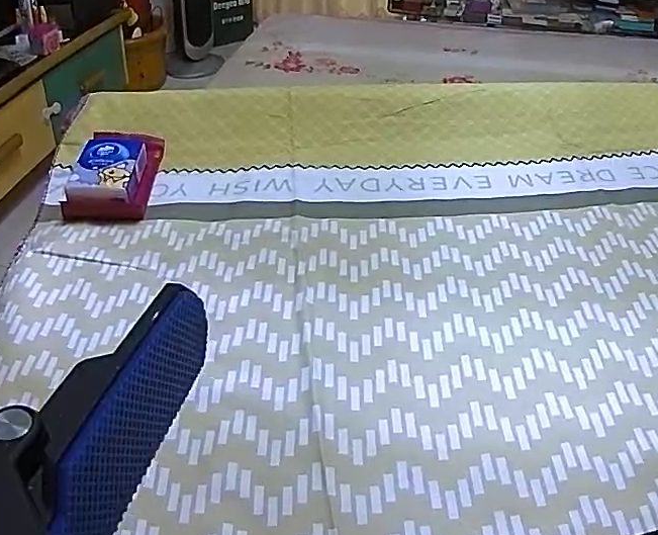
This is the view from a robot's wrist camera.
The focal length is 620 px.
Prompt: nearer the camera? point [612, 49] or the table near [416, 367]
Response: the table near [416, 367]

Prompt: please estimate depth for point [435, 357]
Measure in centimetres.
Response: 35.7 centimetres

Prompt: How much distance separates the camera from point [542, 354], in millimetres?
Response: 350 millimetres

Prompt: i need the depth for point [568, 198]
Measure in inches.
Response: 18.6 inches

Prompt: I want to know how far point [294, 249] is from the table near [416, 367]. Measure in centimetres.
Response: 13.1 centimetres

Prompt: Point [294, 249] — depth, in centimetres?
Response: 43.6 centimetres

